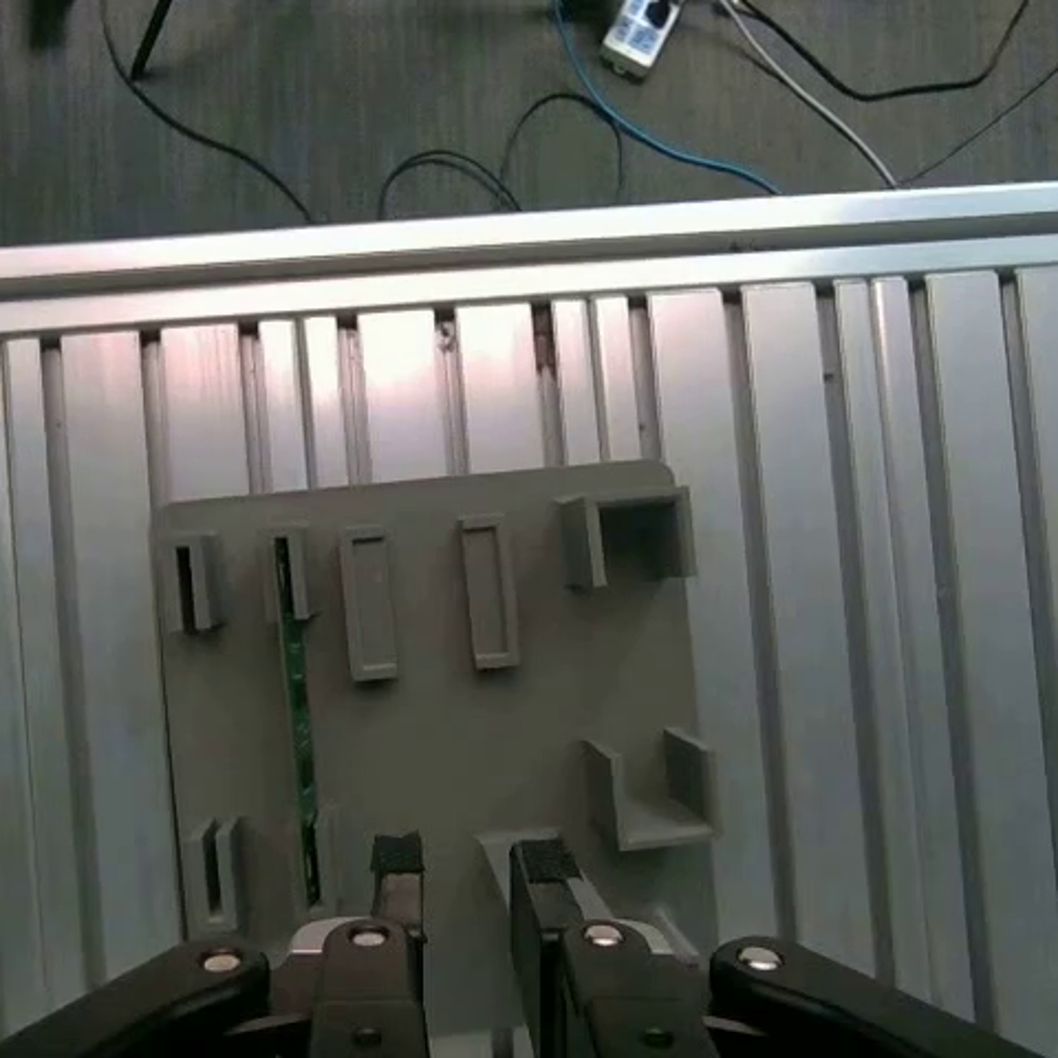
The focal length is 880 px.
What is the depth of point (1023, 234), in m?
0.369
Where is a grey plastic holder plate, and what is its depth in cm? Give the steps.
Location: (497, 640)
Opposite edges: (175, 780), (691, 733)
Size in pixels = sqrt((691 - 175)**2 + (780 - 733)**2) = 518 px
Physical size ~ 20.0 cm
Distance from the camera = focal length * physical size / size in pixels = 880 * 20.0 / 518 = 34.0 cm
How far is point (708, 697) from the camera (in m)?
0.353
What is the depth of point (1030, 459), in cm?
36.6
